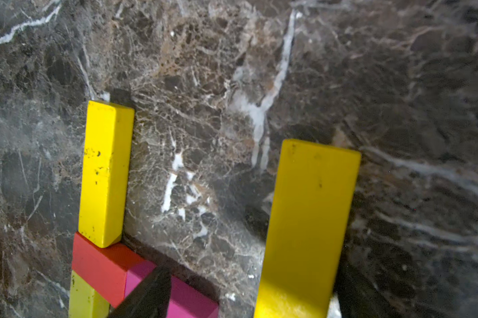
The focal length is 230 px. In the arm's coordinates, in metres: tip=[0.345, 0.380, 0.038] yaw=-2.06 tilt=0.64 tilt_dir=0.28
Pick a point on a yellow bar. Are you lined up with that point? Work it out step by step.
Yellow bar: pixel (318, 170)
Spot straight below the gripper: (258, 268)
Error right in the picture ≈ 0.025 m
Error up in the picture ≈ 0.043 m
Picture right, in the arm's axes = (cos(yaw), sin(yaw)) = (cos(-2.06), sin(-2.06)) = (-0.470, -0.883)
Picture up, in the arm's axes = (-sin(yaw), cos(yaw)) = (0.883, -0.470)
Move = error right × picture right + error up × picture up = 0.025 × (-0.470, -0.883) + 0.043 × (0.883, -0.470) = (0.026, -0.042) m
Target = tip + move = (0.345, 0.380) + (0.026, -0.042) = (0.371, 0.338) m
Length of the move = √(0.026² + (-0.042)²) = 0.049 m
Lined up (within 0.02 m)? 0.049 ≥ 0.02, so no
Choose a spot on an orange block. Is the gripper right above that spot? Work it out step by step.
Orange block: pixel (103, 265)
Spot straight below the gripper: (258, 268)
Error right in the picture ≈ -0.114 m
Error up in the picture ≈ -0.026 m
Picture right, in the arm's axes = (cos(yaw), sin(yaw)) = (cos(-2.06), sin(-2.06)) = (-0.470, -0.883)
Picture up, in the arm's axes = (-sin(yaw), cos(yaw)) = (0.883, -0.470)
Move = error right × picture right + error up × picture up = -0.114 × (-0.470, -0.883) + (-0.026) × (0.883, -0.470) = (0.031, 0.113) m
Target = tip + move = (0.345, 0.380) + (0.031, 0.113) = (0.376, 0.493) m
Length of the move = √(0.031² + 0.113²) = 0.117 m
Lined up (within 0.02 m)? 0.117 ≥ 0.02, so no
